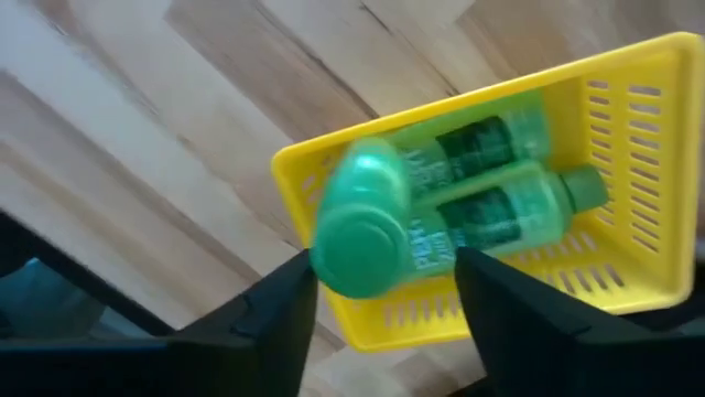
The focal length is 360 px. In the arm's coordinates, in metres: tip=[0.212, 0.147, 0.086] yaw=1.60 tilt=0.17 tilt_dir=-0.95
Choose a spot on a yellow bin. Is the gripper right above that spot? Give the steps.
Yellow bin: at (617, 76)
Where the gripper would land: (405, 153)
Error right in the picture ≈ 0.082 m
Error up in the picture ≈ 0.047 m
Picture right, in the arm's axes = (cos(yaw), sin(yaw)) = (cos(1.60), sin(1.60)) = (-0.029, 1.000)
Picture up, in the arm's axes = (-sin(yaw), cos(yaw)) = (-1.000, -0.029)
Move = error right · picture right + error up · picture up = 0.082 · (-0.029, 1.000) + 0.047 · (-1.000, -0.029) = (-0.049, 0.081) m
New position = tip + move = (0.212, 0.147) + (-0.049, 0.081) = (0.163, 0.228) m
Distance to move = √((-0.049)² + 0.081²) = 0.095 m
Lined up (within 0.02 m)? 0.095 ≥ 0.02, so no
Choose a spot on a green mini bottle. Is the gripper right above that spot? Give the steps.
Green mini bottle: at (364, 237)
Where the gripper would land: (405, 153)
Error right in the picture ≈ -0.008 m
Error up in the picture ≈ 0.017 m, after correcting for the viewing angle (in raw pixels, the point is below the landing spot)
Picture right, in the arm's axes = (cos(yaw), sin(yaw)) = (cos(1.60), sin(1.60)) = (-0.029, 1.000)
Picture up, in the arm's axes = (-sin(yaw), cos(yaw)) = (-1.000, -0.029)
Move = error right · picture right + error up · picture up = -0.008 · (-0.029, 1.000) + 0.017 · (-1.000, -0.029) = (-0.017, -0.008) m
New position = tip + move = (0.212, 0.147) + (-0.017, -0.008) = (0.195, 0.139) m
Distance to move = √((-0.017)² + (-0.008)²) = 0.019 m
Lined up (within 0.02 m)? 0.019 < 0.02, so yes
